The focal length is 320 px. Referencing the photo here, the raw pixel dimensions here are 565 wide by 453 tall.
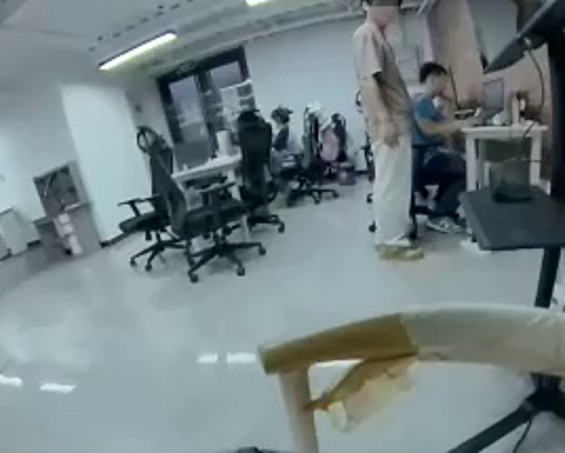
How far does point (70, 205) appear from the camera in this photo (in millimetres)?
3969

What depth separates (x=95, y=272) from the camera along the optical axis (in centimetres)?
311.5

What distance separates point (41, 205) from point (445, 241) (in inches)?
202.73

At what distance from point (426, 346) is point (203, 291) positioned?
197.4cm

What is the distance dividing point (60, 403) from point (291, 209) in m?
3.189

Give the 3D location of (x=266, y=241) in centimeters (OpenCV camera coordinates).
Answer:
(-14.3, 12.9, 287.3)

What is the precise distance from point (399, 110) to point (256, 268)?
1405mm

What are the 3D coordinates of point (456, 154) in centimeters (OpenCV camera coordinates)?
(125.8, -56.1, 222.1)

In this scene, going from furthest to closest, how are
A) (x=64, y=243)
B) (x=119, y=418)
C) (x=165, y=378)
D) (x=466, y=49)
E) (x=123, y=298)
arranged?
(x=64, y=243) > (x=466, y=49) > (x=123, y=298) > (x=165, y=378) > (x=119, y=418)

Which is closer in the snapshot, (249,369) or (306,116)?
(249,369)

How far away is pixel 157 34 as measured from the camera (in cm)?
374.9

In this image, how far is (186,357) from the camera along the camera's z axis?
1.374 metres

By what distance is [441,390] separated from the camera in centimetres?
91.0

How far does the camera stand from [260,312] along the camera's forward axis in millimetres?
1663

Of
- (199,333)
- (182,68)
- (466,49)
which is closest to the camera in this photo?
(199,333)

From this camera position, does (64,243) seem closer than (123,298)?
No

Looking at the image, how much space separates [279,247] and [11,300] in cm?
319.7

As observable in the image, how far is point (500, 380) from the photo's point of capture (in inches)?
34.89

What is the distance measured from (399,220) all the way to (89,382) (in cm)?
200.2

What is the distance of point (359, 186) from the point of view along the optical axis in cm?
460.7

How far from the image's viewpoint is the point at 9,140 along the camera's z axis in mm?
3897

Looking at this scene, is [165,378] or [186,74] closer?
[165,378]

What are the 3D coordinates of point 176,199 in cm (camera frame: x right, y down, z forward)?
(-74.8, -20.9, 221.5)
